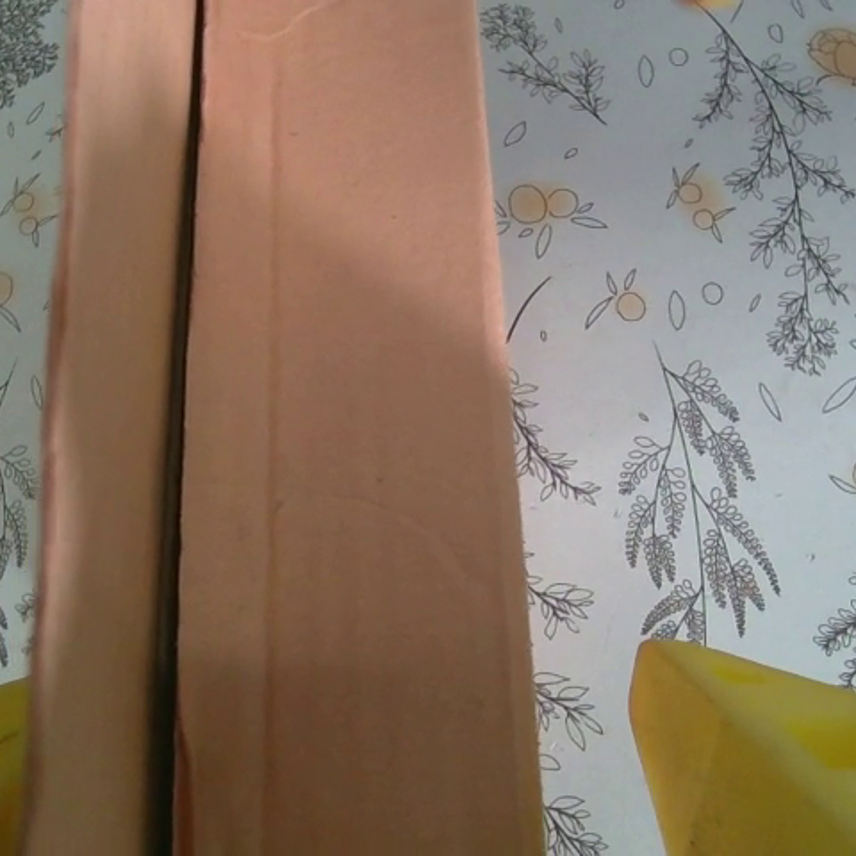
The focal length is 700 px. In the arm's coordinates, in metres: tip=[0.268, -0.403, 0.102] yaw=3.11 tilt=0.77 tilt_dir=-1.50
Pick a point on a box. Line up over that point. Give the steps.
Box: at (352, 446)
Going straight down, the gripper lands at: (390, 683)
Error right in the image ≈ -0.002 m
Error up in the image ≈ 0.026 m
Image right, in the arm's axes = (cos(yaw), sin(yaw)) = (cos(3.11), sin(3.11)) = (-1.000, 0.032)
Image up, in the arm's axes = (-sin(yaw), cos(yaw)) = (-0.032, -1.000)
Move = error right × image right + error up × image up = -0.002 × (-1.000, 0.032) + 0.026 × (-0.032, -1.000) = (0.001, -0.026) m
New position = tip + move = (0.268, -0.403) + (0.001, -0.026) = (0.269, -0.429) m
Length of the move = √(0.001² + (-0.026)²) = 0.026 m
Lined up already (within 0.02 m)? 0.026 ≥ 0.02, so no
